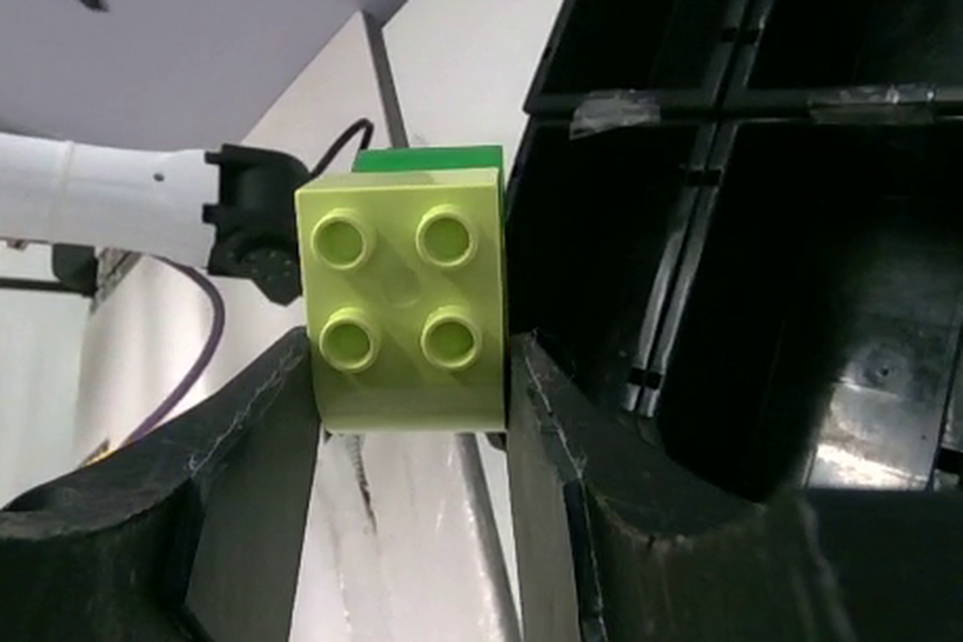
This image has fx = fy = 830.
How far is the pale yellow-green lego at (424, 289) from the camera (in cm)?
13.1
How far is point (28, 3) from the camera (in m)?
0.732
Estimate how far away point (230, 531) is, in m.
0.085
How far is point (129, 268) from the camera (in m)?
1.051
